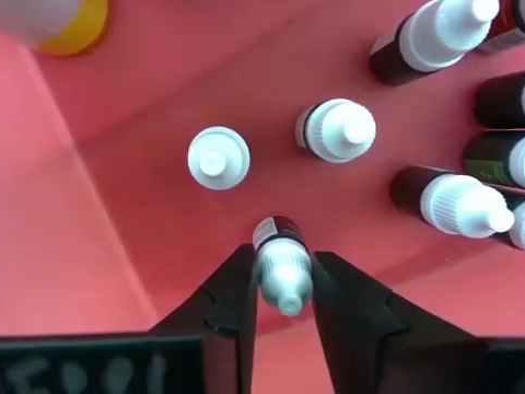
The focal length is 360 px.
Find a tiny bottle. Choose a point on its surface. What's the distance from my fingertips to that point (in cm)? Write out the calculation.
Where the fingertips would meet: at (288, 262), depth ≈ 11.0 cm
Tiny bottle: at (336, 126), depth ≈ 8.9 cm
Ahead = object depth - fingertip depth = 8.9 - 11.0 = -2.1 cm
Right of the fingertips ≈ 1.0 cm
Down from the fingertips ≈ -3.8 cm
Total distance = sqrt(ahead^2 + right^2 + down^2) = sqrt((-2.1)^2 + 1.0^2 + (-3.8)^2) = 4.5 cm
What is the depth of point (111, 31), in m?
0.124
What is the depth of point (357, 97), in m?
0.130
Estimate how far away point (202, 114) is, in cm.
13.0
